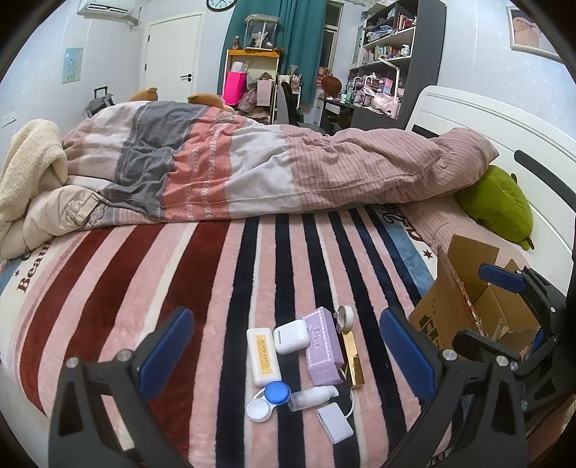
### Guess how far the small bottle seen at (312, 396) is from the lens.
0.214 metres

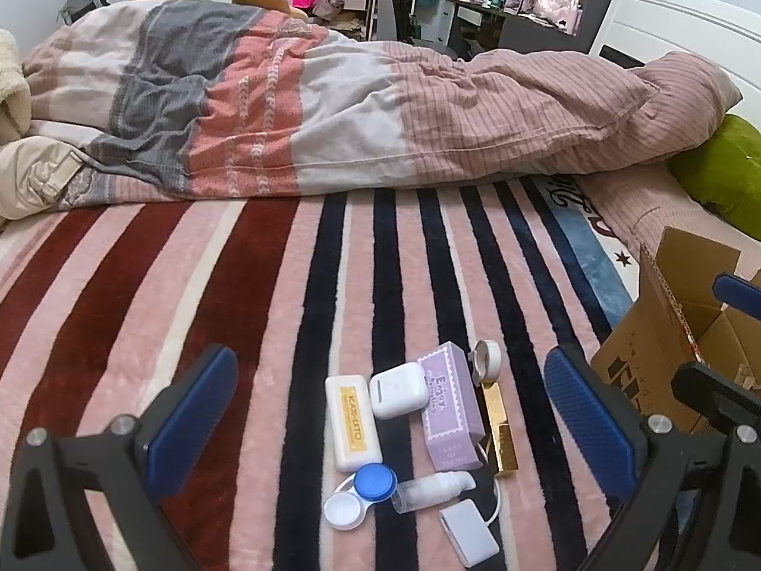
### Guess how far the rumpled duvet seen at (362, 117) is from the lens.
0.488 metres

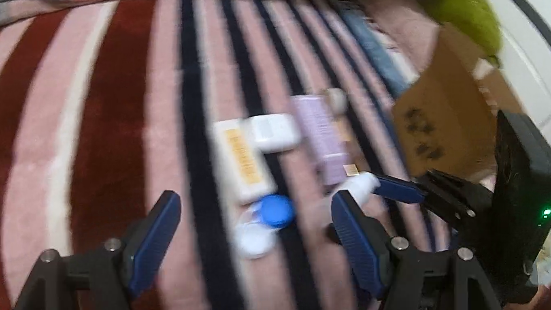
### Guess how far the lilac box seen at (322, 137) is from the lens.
0.249 metres

